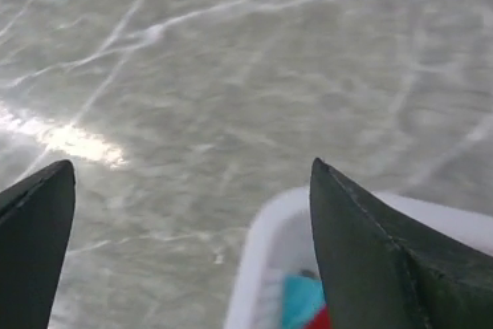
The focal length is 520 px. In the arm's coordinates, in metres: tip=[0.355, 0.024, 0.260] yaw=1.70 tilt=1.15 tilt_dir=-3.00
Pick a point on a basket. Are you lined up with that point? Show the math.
Basket: pixel (489, 235)
Going straight down, the gripper lands at: (212, 226)
Error right in the image ≈ 0.154 m
Error up in the image ≈ -0.011 m
Image right, in the arm's axes = (cos(yaw), sin(yaw)) = (cos(1.70), sin(1.70)) = (-0.129, 0.992)
Image up, in the arm's axes = (-sin(yaw), cos(yaw)) = (-0.992, -0.129)
Move = error right × image right + error up × image up = 0.154 × (-0.129, 0.992) + (-0.011) × (-0.992, -0.129) = (-0.009, 0.154) m
New position = tip + move = (0.355, 0.024) + (-0.009, 0.154) = (0.346, 0.178) m
Length of the move = √((-0.009)² + 0.154²) = 0.154 m
Lined up (within 0.02 m)? 0.154 ≥ 0.02, so no
